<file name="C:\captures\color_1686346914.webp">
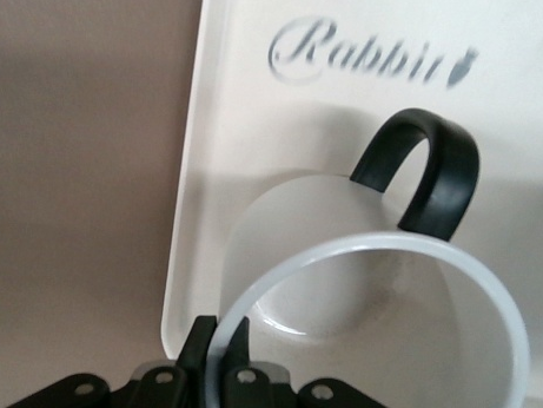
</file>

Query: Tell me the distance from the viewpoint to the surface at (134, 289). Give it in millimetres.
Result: 229 mm.
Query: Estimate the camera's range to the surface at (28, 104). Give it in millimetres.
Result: 198 mm.
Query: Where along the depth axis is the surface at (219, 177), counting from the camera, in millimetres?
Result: 207 mm.
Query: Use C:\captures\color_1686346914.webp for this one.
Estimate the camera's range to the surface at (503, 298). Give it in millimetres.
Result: 130 mm.
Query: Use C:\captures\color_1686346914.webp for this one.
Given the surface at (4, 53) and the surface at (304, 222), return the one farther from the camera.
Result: The surface at (4, 53).
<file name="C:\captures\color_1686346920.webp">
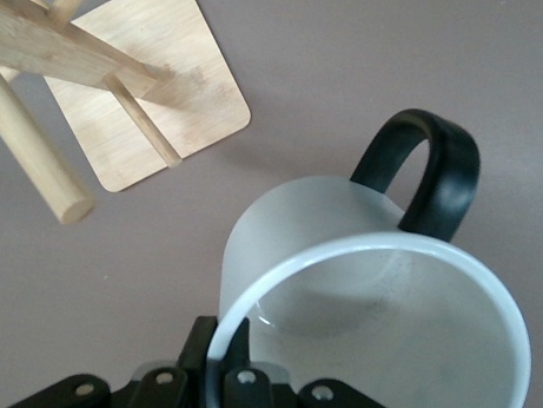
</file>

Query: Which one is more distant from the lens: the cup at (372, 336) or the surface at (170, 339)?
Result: The surface at (170, 339).
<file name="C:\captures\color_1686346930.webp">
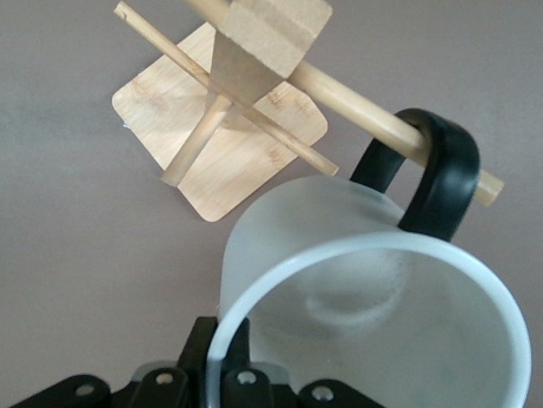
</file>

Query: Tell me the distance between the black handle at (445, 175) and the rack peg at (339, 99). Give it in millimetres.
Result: 56 mm.
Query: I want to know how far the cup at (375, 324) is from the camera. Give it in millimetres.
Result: 203 mm.
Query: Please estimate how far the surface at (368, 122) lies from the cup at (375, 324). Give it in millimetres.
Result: 92 mm.
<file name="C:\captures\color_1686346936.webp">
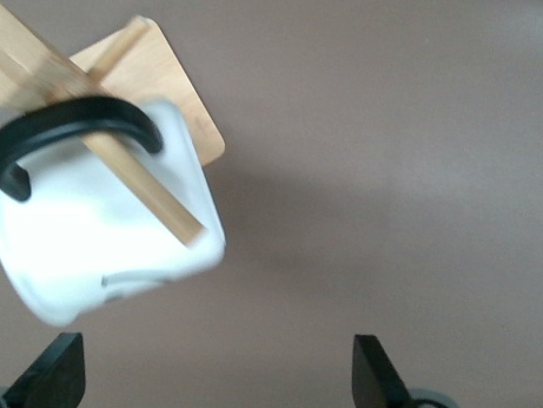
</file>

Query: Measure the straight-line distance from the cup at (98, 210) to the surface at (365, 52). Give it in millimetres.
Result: 410 mm.
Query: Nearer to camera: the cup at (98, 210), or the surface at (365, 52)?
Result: The cup at (98, 210).
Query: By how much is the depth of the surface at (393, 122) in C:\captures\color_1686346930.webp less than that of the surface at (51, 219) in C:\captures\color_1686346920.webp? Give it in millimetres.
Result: 291 mm.
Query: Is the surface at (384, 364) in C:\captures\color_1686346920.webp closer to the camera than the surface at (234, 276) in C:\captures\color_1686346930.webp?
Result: No.
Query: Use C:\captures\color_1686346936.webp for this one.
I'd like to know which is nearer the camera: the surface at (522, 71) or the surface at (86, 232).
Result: The surface at (86, 232).
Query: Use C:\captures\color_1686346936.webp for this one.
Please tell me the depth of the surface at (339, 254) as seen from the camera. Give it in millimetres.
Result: 529 mm.
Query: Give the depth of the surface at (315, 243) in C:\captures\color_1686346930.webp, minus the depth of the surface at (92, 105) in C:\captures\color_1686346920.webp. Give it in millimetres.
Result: -302 mm.
